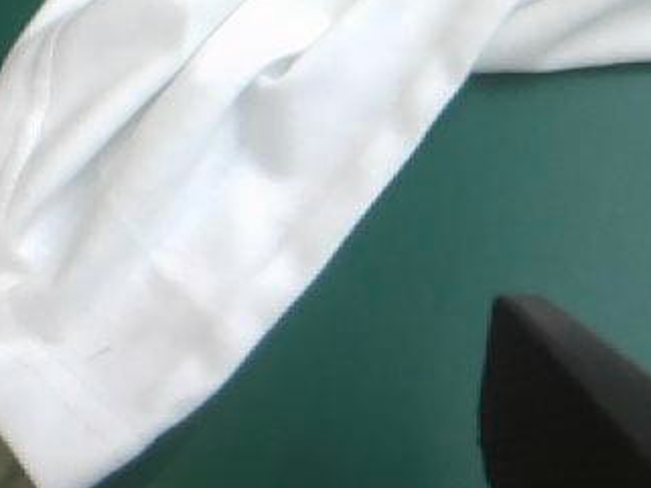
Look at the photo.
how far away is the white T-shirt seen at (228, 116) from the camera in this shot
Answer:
22.3 cm.
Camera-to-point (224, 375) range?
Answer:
20.9 cm.
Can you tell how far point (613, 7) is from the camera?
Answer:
22.8 cm.
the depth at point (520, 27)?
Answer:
22.6 cm.
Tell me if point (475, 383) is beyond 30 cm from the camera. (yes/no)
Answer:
No.
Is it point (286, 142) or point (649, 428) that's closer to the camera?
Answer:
Point (649, 428).
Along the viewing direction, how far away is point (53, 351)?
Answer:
20.8 cm.
